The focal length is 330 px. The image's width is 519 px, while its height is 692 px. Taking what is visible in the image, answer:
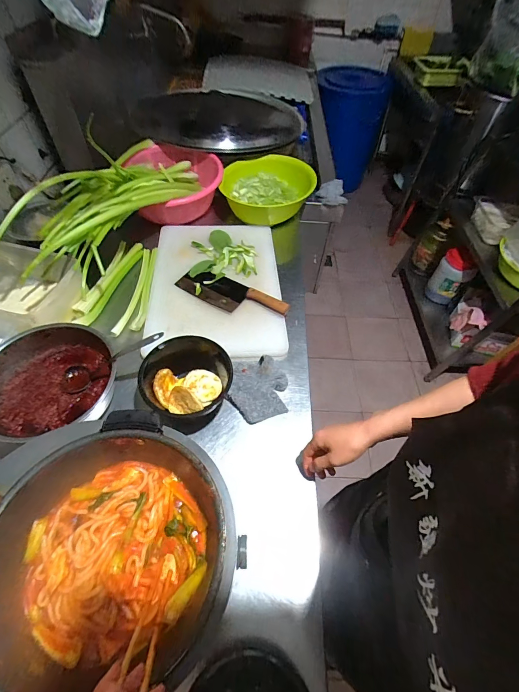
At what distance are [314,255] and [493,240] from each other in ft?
2.88

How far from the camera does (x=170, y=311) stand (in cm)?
79.1

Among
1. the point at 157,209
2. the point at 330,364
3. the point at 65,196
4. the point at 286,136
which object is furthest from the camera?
the point at 330,364

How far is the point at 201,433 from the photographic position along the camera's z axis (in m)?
0.64

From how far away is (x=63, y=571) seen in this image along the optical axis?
1.319 ft

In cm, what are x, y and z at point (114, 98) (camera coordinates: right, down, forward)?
(-51.6, -87.9, 116.2)

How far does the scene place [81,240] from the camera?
716 millimetres

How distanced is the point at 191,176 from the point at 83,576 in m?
1.04

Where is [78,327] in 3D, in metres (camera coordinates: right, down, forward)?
(-0.368, -0.038, 0.663)

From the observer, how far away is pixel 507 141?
5.301 ft

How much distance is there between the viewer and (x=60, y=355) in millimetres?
684

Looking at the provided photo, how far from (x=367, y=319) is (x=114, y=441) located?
183.8 cm

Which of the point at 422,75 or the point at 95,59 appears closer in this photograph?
the point at 95,59

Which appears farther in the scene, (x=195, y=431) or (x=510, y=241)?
(x=510, y=241)

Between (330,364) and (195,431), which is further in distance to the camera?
(330,364)

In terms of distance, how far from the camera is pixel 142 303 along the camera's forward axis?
32.58 inches

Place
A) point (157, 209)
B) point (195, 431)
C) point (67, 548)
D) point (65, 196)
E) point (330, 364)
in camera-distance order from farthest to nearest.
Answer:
point (330, 364), point (157, 209), point (65, 196), point (195, 431), point (67, 548)

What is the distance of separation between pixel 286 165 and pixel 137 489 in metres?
1.07

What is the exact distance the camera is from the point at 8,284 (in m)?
0.86

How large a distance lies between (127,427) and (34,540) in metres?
0.18

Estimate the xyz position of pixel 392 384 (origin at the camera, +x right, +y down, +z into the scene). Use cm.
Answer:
(71.0, 20.5, 175.1)

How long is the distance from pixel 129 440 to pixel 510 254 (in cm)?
163.0

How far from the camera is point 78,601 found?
0.40 m
